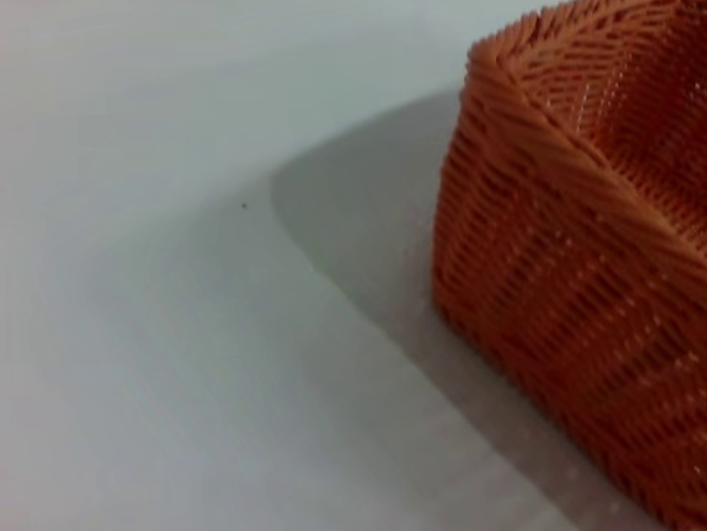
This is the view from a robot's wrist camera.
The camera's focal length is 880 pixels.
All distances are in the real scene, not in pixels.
As the crow flies, the spot at pixel (x=525, y=374) to the spot at pixel (x=354, y=188) is 10cm.
The range from the camera to the spot at pixel (x=431, y=32) is 49cm.
Comparing the spot at pixel (x=570, y=227) with the spot at pixel (x=354, y=188), the nearer to the camera is the spot at pixel (x=570, y=227).
